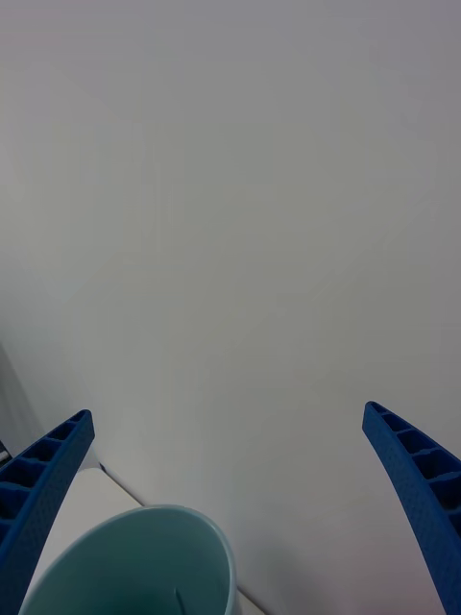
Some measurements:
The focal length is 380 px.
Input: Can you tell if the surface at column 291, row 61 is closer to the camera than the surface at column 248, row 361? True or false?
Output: True.
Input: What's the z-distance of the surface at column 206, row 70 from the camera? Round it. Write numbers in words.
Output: Eleven inches.
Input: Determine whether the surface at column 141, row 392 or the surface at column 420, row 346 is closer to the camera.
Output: The surface at column 420, row 346.
